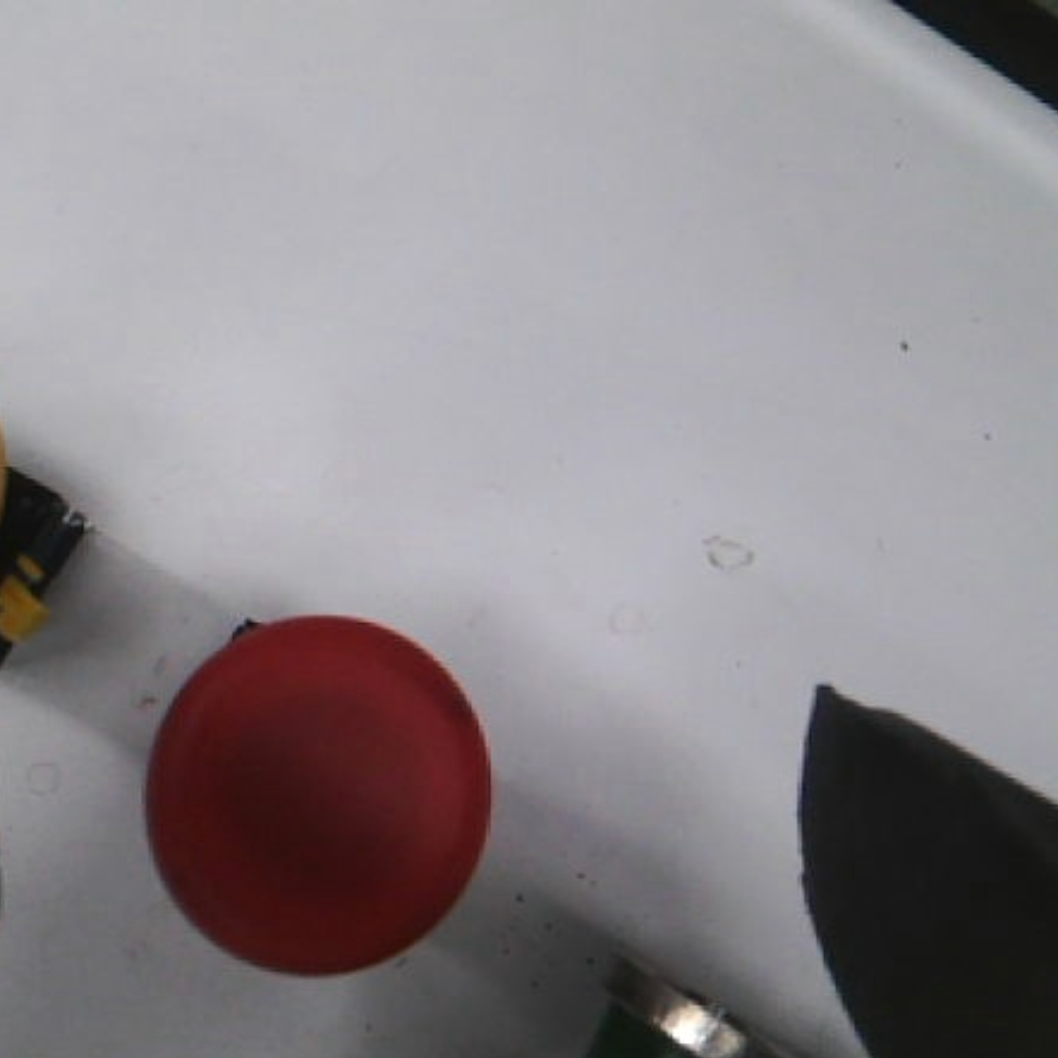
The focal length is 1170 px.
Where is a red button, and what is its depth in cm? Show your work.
Pixel: (317, 791)
Edge pixels: (318, 618), (318, 973)
Apparent span = 973 − 618 = 355 px
Actual span ≈ 3.8 cm
Depth = focal length × actual span / apparent span = 1170 × 3.8 / 355 = 12.5 cm
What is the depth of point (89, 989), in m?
0.192
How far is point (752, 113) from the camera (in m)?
0.234
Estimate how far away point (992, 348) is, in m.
0.233
